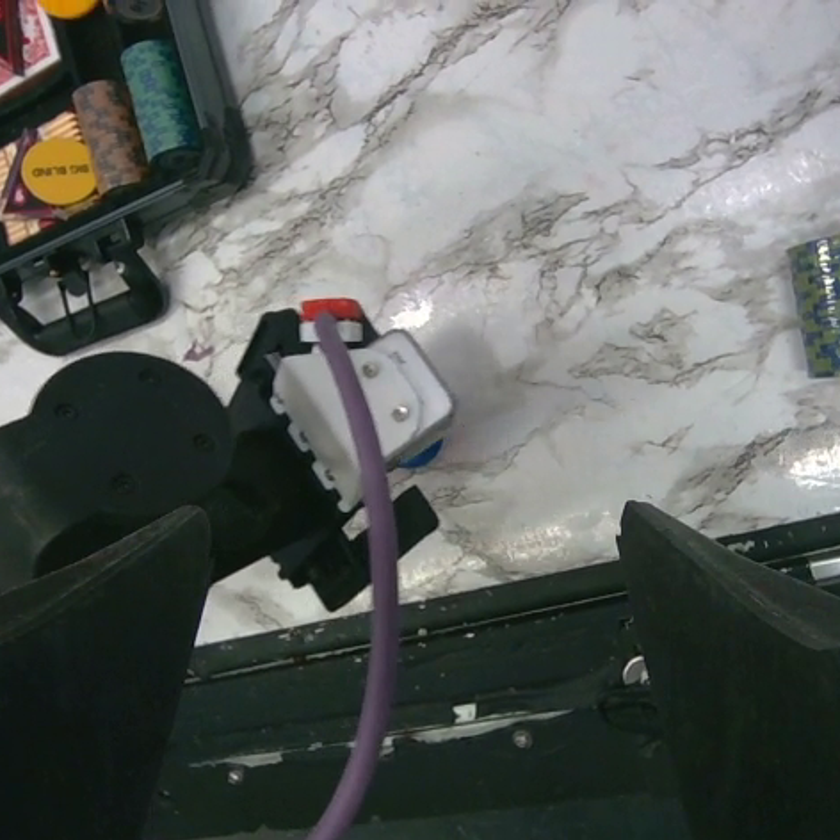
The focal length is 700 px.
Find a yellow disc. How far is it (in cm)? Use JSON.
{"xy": [57, 173], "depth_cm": 46.2}
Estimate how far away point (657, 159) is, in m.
0.38
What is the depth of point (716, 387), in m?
0.39
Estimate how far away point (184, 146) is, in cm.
42.8
